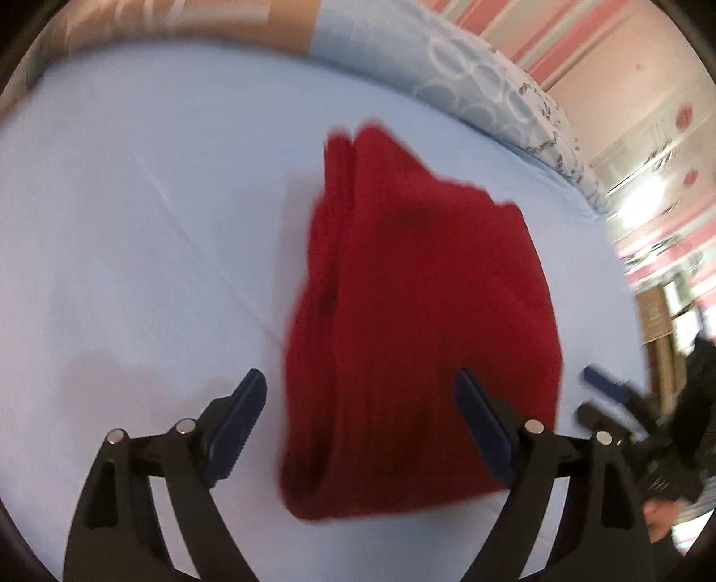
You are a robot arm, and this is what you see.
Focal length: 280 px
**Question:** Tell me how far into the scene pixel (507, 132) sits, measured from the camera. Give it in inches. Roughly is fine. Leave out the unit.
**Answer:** 17

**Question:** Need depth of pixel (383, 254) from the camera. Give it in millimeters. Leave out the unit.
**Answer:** 160

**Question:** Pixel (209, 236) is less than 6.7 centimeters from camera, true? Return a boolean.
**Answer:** False

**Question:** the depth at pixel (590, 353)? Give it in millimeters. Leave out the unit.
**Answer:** 337

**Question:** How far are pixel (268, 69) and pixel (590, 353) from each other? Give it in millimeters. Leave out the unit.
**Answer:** 665

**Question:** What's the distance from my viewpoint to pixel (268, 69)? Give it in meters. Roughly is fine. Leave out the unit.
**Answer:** 0.27

